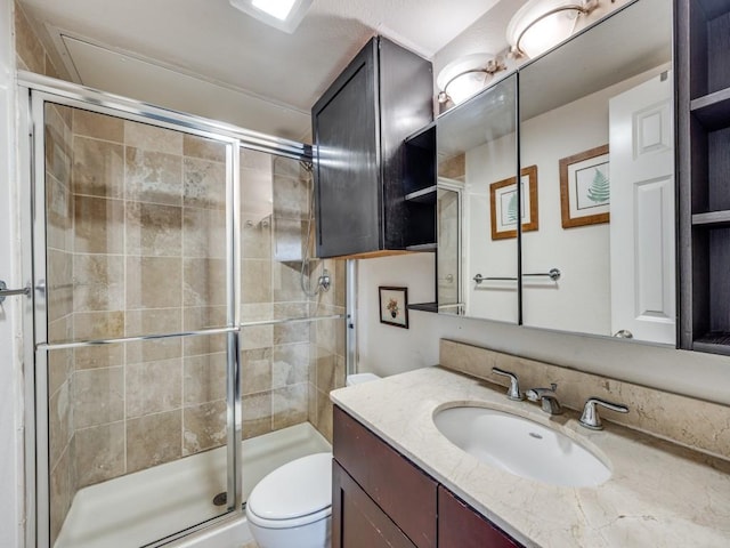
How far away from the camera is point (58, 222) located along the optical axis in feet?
4.72

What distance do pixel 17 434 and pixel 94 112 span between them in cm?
131

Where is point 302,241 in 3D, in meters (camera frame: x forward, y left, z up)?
(2.19, 0.45, 0.23)

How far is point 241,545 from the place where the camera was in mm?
1508

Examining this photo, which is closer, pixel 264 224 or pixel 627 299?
pixel 627 299

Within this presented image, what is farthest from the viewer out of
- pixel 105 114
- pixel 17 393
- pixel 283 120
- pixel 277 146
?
pixel 283 120

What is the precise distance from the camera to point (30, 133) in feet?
3.78

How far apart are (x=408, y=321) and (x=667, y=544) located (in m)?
1.07

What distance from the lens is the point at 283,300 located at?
2.20 m

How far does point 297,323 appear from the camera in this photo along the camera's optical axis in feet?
7.48

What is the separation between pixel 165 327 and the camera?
1.92 meters

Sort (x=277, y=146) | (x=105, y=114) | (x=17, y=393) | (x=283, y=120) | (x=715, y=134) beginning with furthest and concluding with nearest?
(x=283, y=120) → (x=277, y=146) → (x=105, y=114) → (x=17, y=393) → (x=715, y=134)

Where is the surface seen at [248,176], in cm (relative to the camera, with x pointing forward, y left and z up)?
(195, 75, 63)

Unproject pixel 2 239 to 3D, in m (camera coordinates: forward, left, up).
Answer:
(1.02, 1.22, 0.12)

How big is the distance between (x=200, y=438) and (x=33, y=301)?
4.32 feet

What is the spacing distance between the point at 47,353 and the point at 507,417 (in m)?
1.73

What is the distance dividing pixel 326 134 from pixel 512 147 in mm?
943

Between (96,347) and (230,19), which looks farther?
(96,347)

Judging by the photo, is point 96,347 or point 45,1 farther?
point 96,347

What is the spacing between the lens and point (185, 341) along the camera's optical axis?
77.9 inches

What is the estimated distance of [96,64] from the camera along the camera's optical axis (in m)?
1.47

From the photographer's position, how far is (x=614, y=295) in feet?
2.51

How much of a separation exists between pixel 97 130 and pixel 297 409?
2141 millimetres
